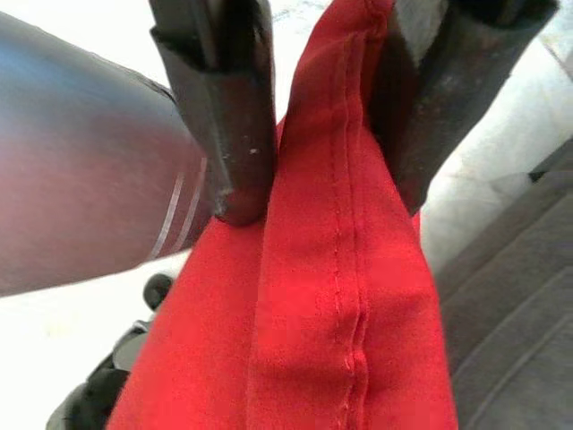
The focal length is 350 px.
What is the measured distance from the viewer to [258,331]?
63 millimetres

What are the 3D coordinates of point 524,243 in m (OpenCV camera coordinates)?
(0.288, 0.030, 0.428)

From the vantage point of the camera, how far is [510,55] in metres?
0.052

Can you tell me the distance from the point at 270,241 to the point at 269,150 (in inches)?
0.67

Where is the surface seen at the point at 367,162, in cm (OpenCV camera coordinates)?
(1.4, -1.0, 6.5)

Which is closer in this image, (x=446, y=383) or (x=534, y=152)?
(x=446, y=383)

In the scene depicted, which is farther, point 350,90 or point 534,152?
point 534,152

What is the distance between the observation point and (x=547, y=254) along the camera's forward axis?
14.96 inches

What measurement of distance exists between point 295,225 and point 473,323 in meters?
0.395

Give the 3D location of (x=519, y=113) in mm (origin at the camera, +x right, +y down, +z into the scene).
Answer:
(450, -206, 680)

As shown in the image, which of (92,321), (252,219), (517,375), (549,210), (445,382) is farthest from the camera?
(92,321)

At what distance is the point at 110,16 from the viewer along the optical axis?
0.589m

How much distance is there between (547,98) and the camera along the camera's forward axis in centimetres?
68.0

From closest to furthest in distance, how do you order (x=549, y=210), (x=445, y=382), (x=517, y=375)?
(x=445, y=382) < (x=517, y=375) < (x=549, y=210)

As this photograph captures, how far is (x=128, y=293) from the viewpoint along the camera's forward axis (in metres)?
0.658

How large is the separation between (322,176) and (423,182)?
0.070 ft

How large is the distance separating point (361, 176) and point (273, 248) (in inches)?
0.82

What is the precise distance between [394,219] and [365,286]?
0.014m

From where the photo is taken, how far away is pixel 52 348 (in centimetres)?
66.2

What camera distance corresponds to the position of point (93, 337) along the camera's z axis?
0.662 m

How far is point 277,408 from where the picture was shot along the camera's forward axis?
61mm

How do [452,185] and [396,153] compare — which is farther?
[452,185]

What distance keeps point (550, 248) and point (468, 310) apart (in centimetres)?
11.0
